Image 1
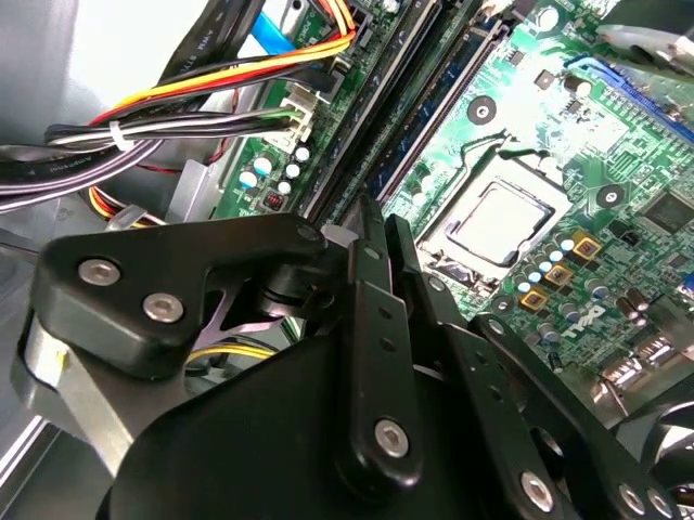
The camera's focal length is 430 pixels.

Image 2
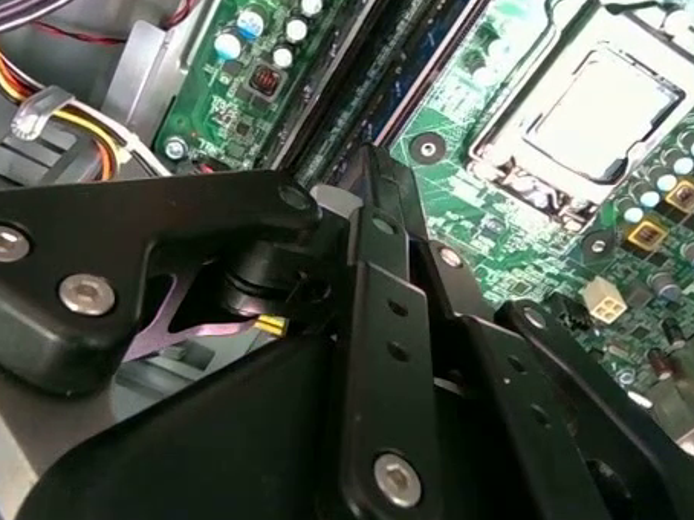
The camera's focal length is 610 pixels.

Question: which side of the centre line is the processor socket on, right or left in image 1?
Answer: Right.

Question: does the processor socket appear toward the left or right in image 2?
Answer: Right.

